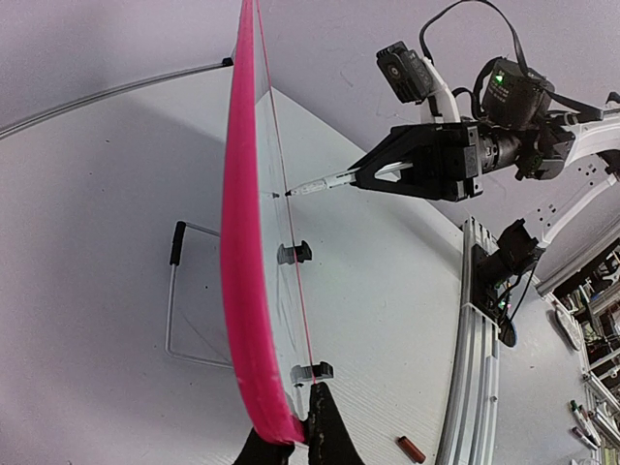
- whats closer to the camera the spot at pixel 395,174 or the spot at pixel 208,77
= spot at pixel 395,174
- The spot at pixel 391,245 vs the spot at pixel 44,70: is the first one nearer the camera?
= No.
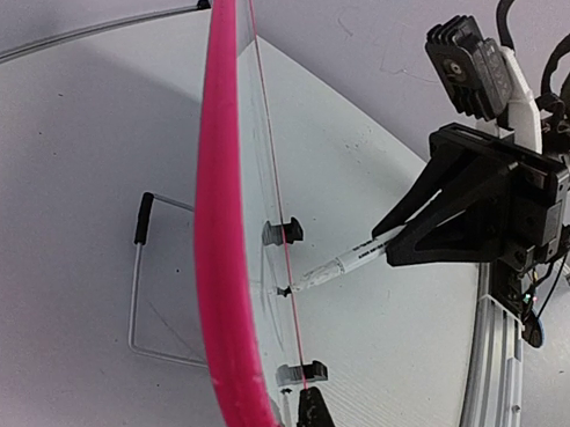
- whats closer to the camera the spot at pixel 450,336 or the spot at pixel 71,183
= spot at pixel 71,183
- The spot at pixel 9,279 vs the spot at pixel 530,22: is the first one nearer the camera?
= Yes.
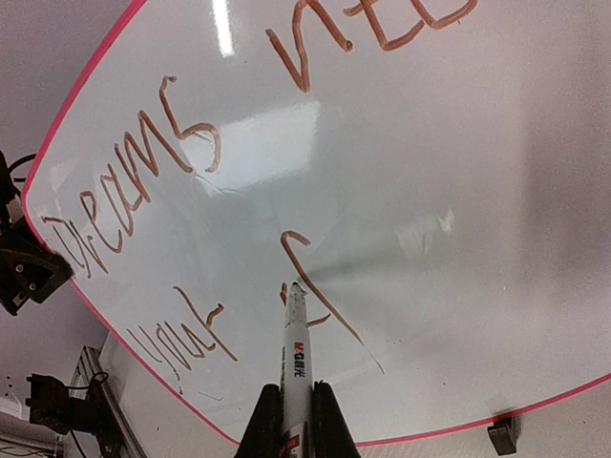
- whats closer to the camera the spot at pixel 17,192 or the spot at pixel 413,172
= spot at pixel 413,172
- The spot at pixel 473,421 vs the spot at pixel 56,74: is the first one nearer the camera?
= Yes.
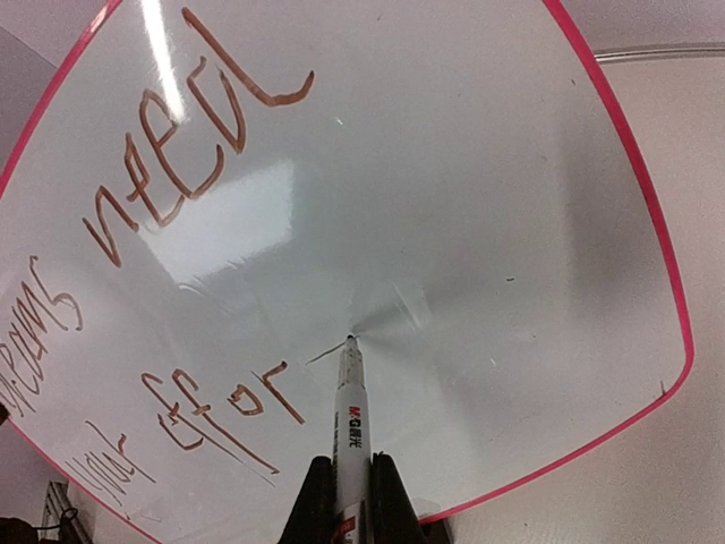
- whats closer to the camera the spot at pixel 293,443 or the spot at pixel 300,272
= spot at pixel 300,272
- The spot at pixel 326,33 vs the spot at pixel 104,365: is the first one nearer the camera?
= Yes.
